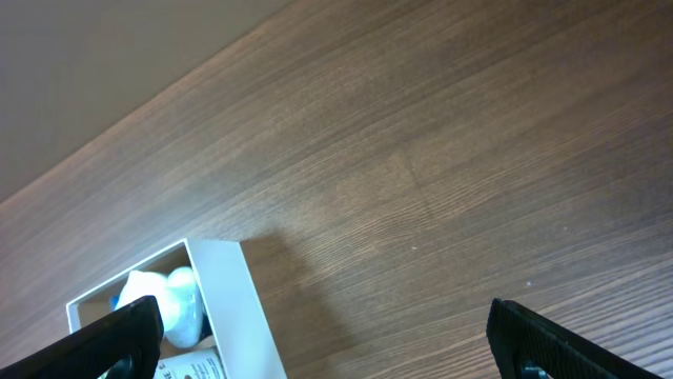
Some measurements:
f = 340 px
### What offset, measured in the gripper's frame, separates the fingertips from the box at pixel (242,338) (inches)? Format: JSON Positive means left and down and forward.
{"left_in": 3.9, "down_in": 8.9, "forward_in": 7.6}

